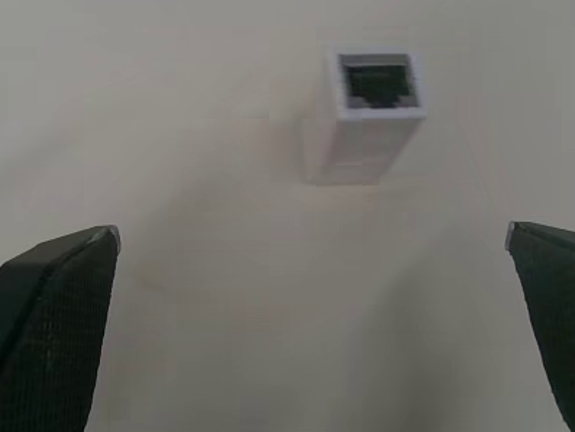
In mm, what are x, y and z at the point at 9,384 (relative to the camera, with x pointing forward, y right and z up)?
(61, -30, -18)

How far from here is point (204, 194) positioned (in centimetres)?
12.5

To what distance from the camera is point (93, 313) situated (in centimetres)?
8.8

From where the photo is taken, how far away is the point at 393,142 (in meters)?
0.116

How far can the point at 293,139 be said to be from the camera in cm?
13.4

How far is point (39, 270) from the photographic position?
72 millimetres

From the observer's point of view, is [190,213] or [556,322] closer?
[556,322]

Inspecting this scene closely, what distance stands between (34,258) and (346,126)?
0.197 feet

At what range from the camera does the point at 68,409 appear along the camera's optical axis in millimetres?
77

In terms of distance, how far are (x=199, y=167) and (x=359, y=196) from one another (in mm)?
37

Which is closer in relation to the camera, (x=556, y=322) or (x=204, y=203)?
(x=556, y=322)

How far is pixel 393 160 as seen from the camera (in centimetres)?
12.1

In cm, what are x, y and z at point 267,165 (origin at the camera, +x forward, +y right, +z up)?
(13.1, -0.5, 1.2)

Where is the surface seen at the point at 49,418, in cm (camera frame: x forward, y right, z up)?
(7.0, -2.9, -2.5)

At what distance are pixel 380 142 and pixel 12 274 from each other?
0.073 m

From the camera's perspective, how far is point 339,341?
0.117m

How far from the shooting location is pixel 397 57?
10.9 cm

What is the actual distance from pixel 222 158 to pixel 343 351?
5.0 cm

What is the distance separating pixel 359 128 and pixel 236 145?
0.034 meters

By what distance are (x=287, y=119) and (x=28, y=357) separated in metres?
0.086
